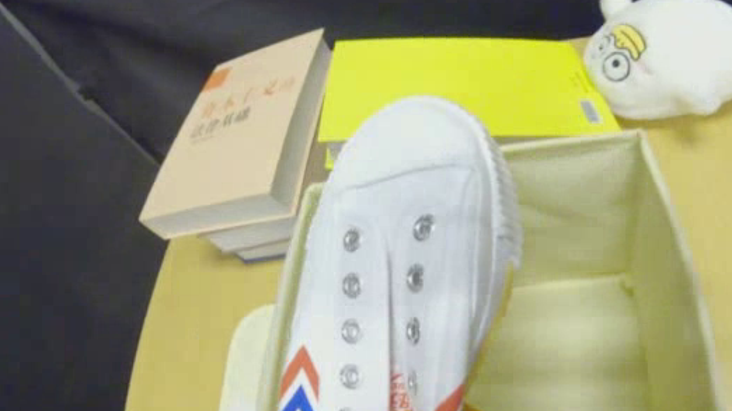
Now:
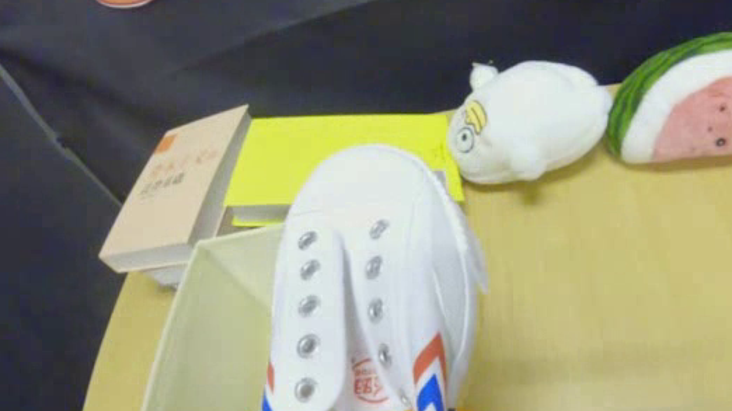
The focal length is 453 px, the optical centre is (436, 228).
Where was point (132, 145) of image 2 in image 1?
[169, 90]
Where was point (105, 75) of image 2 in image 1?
[138, 12]
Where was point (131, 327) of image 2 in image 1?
[178, 305]
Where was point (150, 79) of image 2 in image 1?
[194, 11]
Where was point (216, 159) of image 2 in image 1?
[294, 87]
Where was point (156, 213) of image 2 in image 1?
[215, 159]
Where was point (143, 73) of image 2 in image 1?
[185, 6]
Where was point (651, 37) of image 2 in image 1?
out of view
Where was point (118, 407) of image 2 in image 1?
[170, 410]
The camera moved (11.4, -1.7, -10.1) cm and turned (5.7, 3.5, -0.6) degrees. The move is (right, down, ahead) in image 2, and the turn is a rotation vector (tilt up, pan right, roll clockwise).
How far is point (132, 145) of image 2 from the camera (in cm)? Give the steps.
Match in image 1: (169, 90)
Lens distortion: too large to triangulate
Depth ≈ 74.5 cm
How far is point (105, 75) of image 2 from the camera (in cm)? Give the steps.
Match in image 1: (138, 12)
Lens distortion: too large to triangulate
Depth ≈ 60.6 cm
